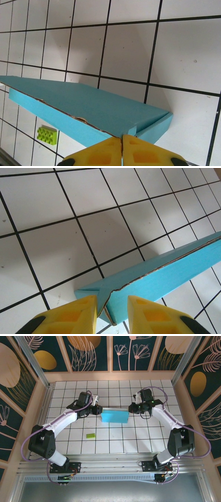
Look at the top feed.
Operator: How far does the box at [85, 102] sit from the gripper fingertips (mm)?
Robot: Looks like 72 mm.
